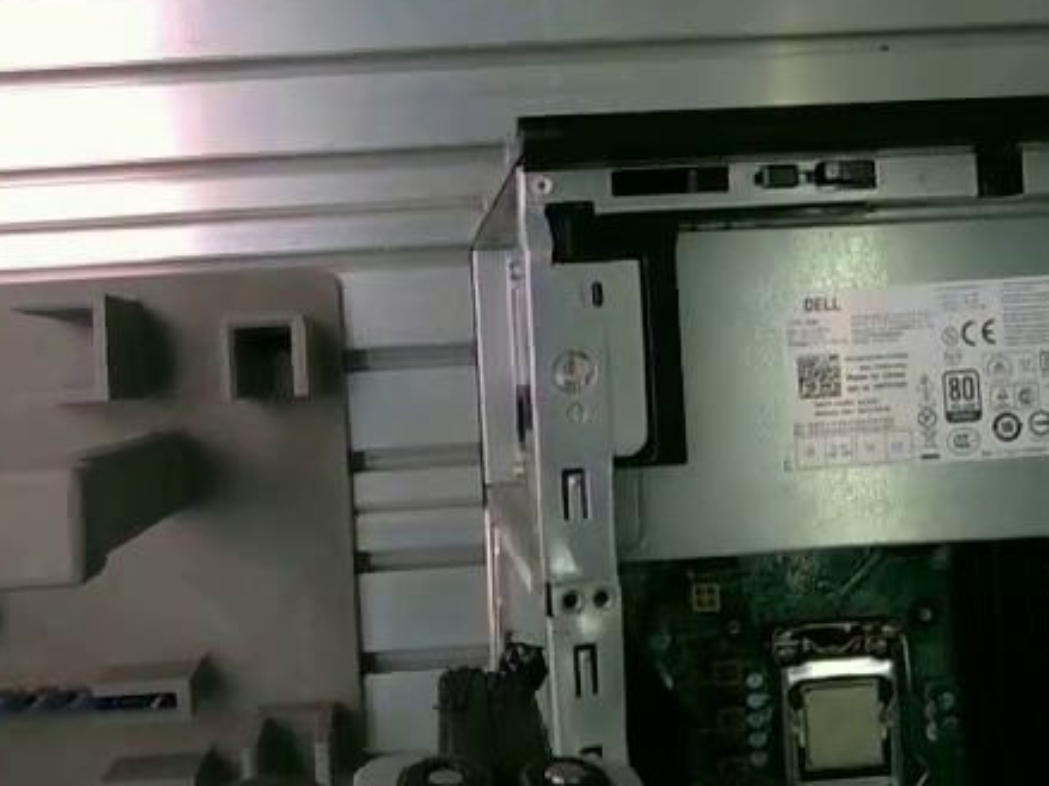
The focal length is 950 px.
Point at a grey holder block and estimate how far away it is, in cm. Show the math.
Pixel: (51, 524)
Edges: (69, 465), (93, 575)
Apparent size = sqrt((93 - 69)^2 + (575 - 465)^2) = 113 px
Physical size: about 2.8 cm
Distance from the camera = focal length * physical size / apparent size = 950 * 2.8 / 113 = 23.5 cm
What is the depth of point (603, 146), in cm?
20.9
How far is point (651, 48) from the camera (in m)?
0.38
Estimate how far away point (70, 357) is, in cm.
36.5
